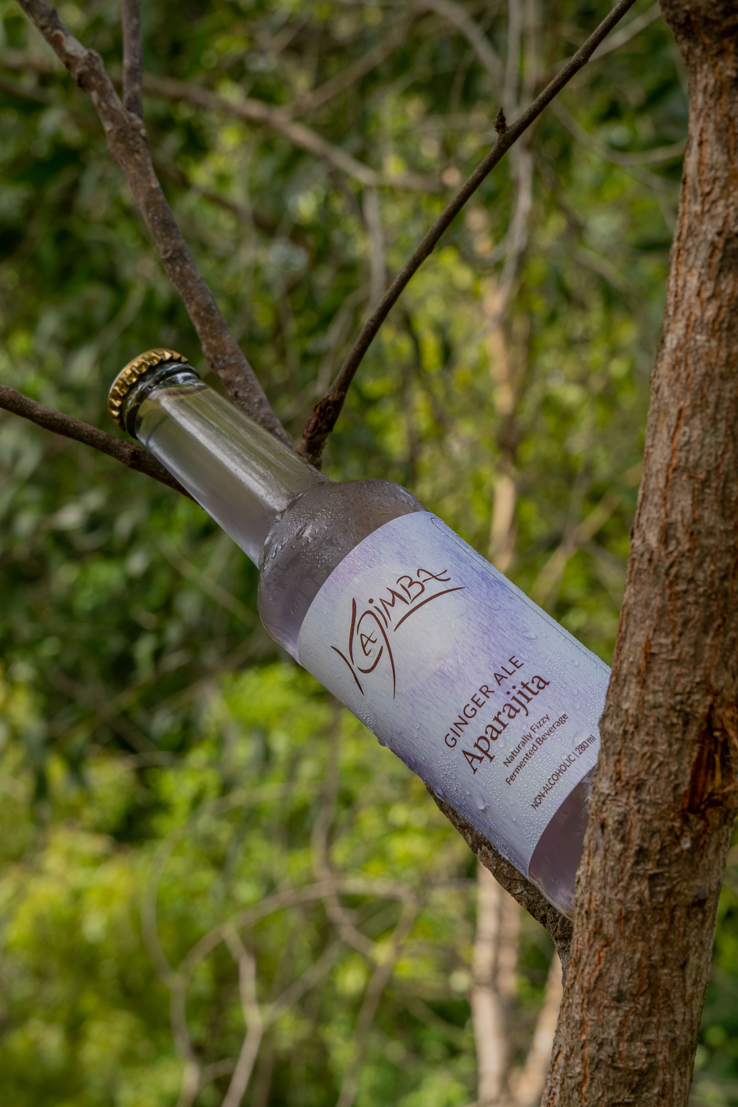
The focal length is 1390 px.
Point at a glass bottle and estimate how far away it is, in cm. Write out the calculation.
Position in the image: (374, 589)
Endpoints: (135, 359), (586, 815)
Apparent span = √((586 - 135)² + (815 - 359)²) = 641 px
Actual span ≈ 19.1 cm
Distance from the camera = focal length × actual span / apparent span = 1390 × 19.1 / 641 = 41.4 cm
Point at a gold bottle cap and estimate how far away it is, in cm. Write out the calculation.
Position in the image: (134, 376)
Endpoints: (107, 408), (164, 350)
Apparent span = √((164 - 107)² + (408 - 350)²) = 81 px
Actual span ≈ 2.9 cm
Distance from the camera = focal length × actual span / apparent span = 1390 × 2.9 / 81 = 49.8 cm
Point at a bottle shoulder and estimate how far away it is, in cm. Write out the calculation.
Position in the image: (319, 546)
Endpoints: (261, 617), (376, 482)
Apparent span = √((376 - 261)² + (617 - 482)²) = 177 px
Actual span ≈ 5.8 cm
Distance from the camera = focal length × actual span / apparent span = 1390 × 5.8 / 177 = 45.5 cm
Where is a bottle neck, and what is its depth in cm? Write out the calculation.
Position in the image: (218, 455)
Endpoints: (141, 382), (280, 513)
Apparent span = √((280 - 141)² + (513 - 382)²) = 191 px
Actual span ≈ 7.0 cm
Distance from the camera = focal length × actual span / apparent span = 1390 × 7.0 / 191 = 50.9 cm
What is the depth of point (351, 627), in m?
0.415
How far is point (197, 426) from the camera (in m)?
0.511
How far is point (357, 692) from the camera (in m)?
0.418
